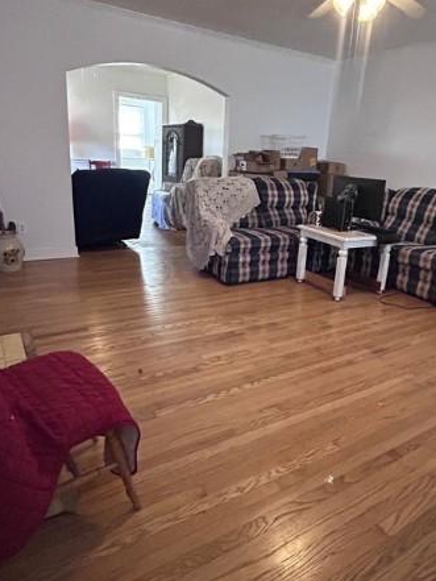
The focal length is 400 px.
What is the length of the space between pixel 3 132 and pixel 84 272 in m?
1.51

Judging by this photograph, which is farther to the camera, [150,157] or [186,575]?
[150,157]

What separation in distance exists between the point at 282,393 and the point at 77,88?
7.67m

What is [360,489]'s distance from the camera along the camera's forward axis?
1.62 metres

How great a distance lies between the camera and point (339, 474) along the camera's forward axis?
5.54 feet

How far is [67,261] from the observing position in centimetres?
447

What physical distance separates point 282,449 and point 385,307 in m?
2.10

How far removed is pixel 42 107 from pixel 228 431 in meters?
3.70

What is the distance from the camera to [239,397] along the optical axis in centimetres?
219

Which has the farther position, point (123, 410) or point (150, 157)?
point (150, 157)

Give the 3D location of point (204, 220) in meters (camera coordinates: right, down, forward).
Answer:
(-0.10, -0.69, 3.92)

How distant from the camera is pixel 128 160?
8667 millimetres

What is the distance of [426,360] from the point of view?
258cm

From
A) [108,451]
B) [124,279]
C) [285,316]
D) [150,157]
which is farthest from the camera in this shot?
[150,157]

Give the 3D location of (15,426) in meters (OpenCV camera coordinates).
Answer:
(-0.50, 0.34, 1.09)

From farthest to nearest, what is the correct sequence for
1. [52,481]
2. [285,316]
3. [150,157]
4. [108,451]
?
[150,157] > [285,316] > [108,451] > [52,481]

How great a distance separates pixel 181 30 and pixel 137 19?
0.49 metres

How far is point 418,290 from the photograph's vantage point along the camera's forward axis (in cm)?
366

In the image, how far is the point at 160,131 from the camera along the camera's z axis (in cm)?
858

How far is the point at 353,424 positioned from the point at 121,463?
3.70 ft

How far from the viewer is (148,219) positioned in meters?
6.85

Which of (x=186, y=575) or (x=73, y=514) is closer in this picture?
(x=186, y=575)

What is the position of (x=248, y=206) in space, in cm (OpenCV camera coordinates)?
(33, -88, 411)
